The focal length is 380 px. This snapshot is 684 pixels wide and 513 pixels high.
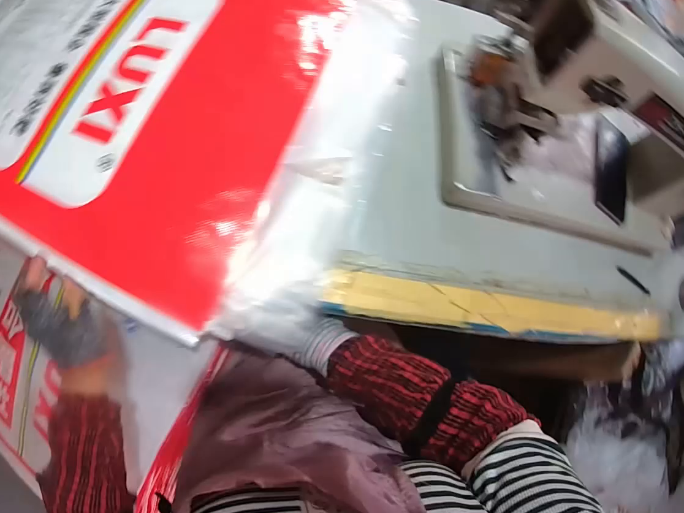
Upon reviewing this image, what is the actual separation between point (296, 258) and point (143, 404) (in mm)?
304

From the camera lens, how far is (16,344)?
48.7 centimetres

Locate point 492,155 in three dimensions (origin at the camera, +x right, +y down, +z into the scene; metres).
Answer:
(0.199, -0.121, 0.442)

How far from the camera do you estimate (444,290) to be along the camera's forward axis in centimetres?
45.5

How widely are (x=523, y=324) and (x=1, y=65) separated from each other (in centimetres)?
91.8

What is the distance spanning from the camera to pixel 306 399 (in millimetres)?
471

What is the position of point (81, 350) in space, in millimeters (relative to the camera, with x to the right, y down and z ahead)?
(-244, 98, 291)

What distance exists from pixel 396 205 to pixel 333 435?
285mm

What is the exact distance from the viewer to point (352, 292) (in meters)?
0.44

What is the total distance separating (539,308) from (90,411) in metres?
0.56

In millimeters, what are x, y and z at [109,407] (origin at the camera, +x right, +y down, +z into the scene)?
(-223, 160, 306)

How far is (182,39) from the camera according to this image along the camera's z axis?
0.44 meters

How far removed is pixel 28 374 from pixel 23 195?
13.78 inches

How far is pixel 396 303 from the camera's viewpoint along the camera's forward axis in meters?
0.45

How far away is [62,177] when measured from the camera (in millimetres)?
374

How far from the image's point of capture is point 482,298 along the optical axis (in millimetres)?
464

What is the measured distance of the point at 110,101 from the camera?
407 millimetres

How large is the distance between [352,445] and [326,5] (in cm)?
61.4
